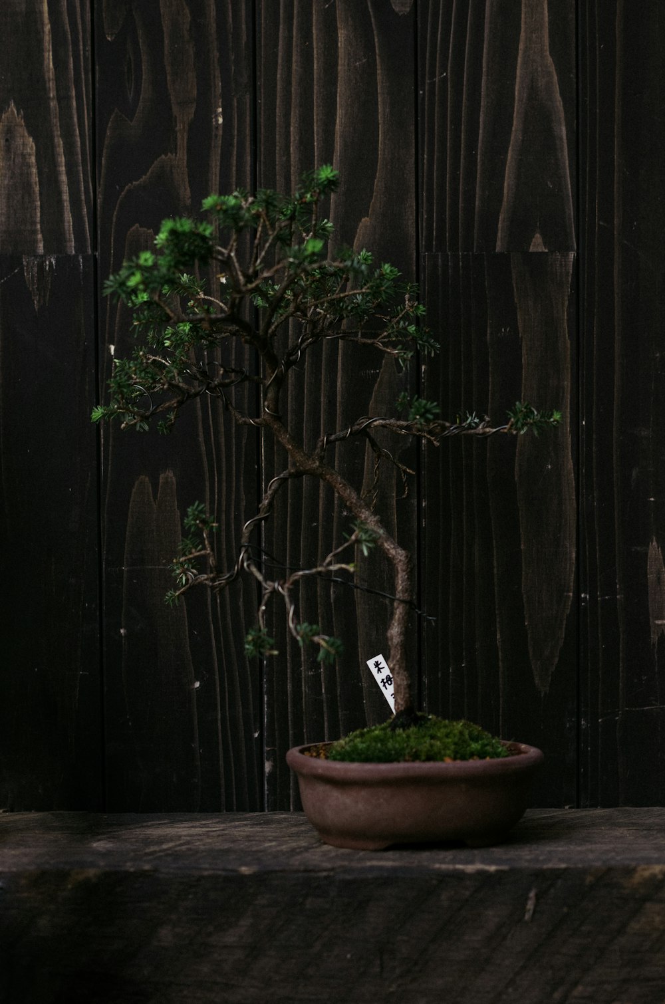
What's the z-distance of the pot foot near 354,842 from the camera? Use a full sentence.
The camera is separated from the pot foot near 354,842 by 1.23 m.
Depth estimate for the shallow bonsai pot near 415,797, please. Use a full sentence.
Measured from the camera, the shallow bonsai pot near 415,797 is 1.20 m away.
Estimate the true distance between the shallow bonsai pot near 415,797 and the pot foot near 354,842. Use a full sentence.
Measured in 3D, the distance from the shallow bonsai pot near 415,797 to the pot foot near 354,842 is 0.07 m.
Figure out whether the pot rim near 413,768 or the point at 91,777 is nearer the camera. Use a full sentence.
Weighing the point at 91,777 against the pot rim near 413,768 for camera distance, the nearer is the pot rim near 413,768.
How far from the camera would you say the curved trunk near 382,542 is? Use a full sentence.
The estimated depth of the curved trunk near 382,542 from the camera is 1.26 m.
